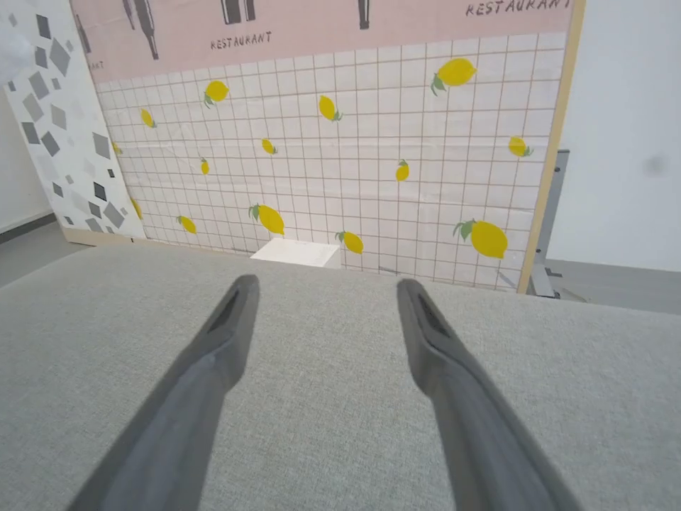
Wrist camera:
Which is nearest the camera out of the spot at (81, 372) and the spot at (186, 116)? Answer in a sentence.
Out of the spot at (81, 372) and the spot at (186, 116), closest to the camera is the spot at (81, 372).

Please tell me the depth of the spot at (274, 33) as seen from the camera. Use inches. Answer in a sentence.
The distance from the camera to the spot at (274, 33) is 31.7 inches.

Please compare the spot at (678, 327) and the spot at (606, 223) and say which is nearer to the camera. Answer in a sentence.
Looking at the spot at (678, 327) and the spot at (606, 223), what sits nearer the lens is the spot at (678, 327).

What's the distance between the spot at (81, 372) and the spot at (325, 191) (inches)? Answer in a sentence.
The spot at (81, 372) and the spot at (325, 191) are 29.1 inches apart.

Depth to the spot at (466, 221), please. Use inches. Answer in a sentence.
The depth of the spot at (466, 221) is 33.2 inches.

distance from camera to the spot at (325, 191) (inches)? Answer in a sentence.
The z-distance from the camera to the spot at (325, 191) is 37.1 inches.

